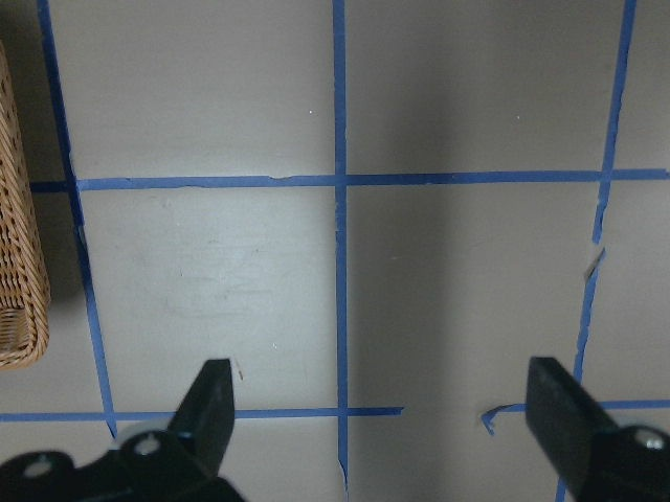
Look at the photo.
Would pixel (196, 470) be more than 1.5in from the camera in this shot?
yes

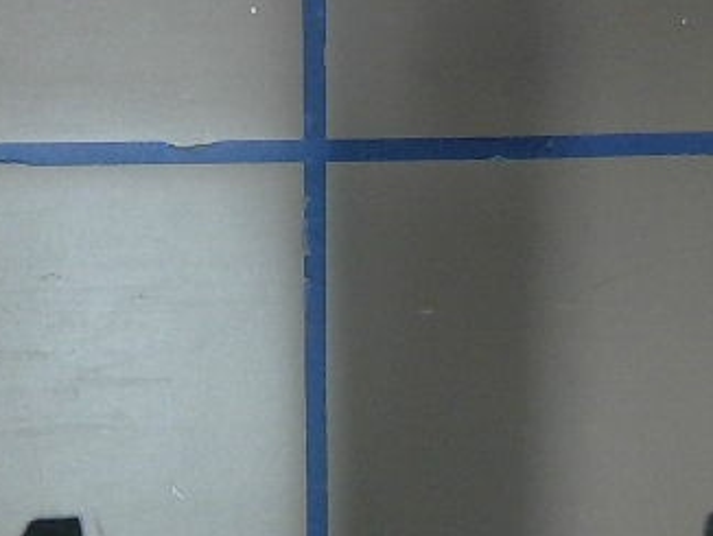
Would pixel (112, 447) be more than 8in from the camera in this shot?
yes

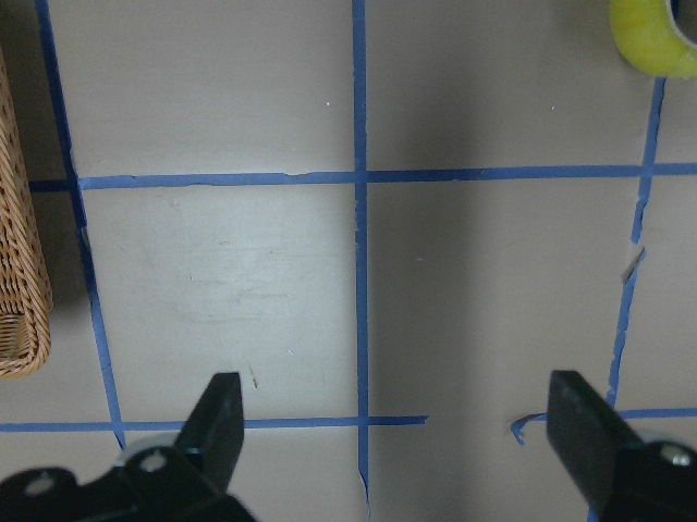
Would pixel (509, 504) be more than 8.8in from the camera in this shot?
yes

